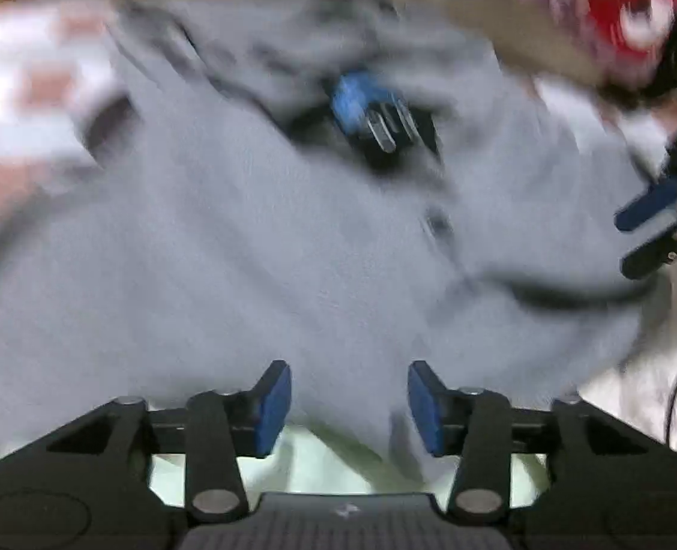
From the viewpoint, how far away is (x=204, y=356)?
0.256m

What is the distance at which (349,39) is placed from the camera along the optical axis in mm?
497

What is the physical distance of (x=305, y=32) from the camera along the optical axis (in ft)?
1.585

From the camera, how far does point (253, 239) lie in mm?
311

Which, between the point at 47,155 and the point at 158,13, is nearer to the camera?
the point at 47,155

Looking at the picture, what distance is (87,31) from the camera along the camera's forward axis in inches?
16.05

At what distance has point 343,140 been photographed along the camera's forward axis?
38.1 cm

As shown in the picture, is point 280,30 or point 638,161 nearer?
point 280,30

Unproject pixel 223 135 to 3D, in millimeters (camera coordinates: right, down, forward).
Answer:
(-98, -118, 359)

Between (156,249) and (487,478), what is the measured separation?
0.272 meters

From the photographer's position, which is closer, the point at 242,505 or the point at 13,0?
the point at 242,505

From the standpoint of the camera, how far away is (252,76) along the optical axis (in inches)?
16.18

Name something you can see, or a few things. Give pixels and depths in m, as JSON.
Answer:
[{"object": "grey sweater", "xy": [231, 269], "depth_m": 0.293}]

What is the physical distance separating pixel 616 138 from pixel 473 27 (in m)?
0.310

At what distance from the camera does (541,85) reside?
63.2 centimetres

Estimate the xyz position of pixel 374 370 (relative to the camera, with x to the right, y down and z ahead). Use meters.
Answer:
(0.023, 0.062, 0.285)

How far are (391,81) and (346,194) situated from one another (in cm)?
20.6

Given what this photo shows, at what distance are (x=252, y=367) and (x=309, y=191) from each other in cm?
15.1
